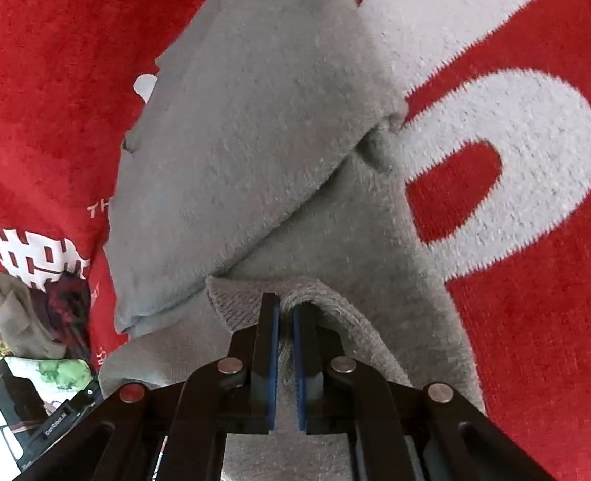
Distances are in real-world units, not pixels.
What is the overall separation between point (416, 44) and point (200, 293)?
189 mm

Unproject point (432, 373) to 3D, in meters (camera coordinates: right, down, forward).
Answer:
(0.049, 0.048, 0.098)

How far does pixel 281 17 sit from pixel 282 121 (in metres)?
0.057

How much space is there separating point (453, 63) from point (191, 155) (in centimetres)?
15.4

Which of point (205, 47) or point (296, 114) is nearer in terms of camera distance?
point (296, 114)

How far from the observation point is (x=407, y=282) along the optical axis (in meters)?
0.103

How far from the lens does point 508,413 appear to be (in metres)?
0.084

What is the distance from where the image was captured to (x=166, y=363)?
179 mm

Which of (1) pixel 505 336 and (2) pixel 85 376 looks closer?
(1) pixel 505 336

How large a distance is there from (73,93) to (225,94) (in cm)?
23.4

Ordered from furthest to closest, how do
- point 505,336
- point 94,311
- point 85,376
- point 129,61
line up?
1. point 85,376
2. point 94,311
3. point 129,61
4. point 505,336

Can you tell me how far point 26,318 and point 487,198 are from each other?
1.014 m

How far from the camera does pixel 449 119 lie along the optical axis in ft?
0.309

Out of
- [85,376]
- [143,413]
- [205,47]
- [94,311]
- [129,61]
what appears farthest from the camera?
[85,376]

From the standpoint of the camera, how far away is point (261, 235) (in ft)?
0.489

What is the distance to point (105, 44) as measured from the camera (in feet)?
0.725

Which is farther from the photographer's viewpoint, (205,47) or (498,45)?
(205,47)

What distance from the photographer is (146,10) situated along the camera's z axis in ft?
0.686

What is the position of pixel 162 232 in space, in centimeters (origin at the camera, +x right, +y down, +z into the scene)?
(-10.0, -0.5, 22.5)

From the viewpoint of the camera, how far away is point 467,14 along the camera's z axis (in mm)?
81

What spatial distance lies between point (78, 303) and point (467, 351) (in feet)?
2.742

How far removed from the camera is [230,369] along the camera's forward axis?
3.22 inches

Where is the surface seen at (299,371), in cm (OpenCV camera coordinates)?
(0.1, 3.6, 8.3)
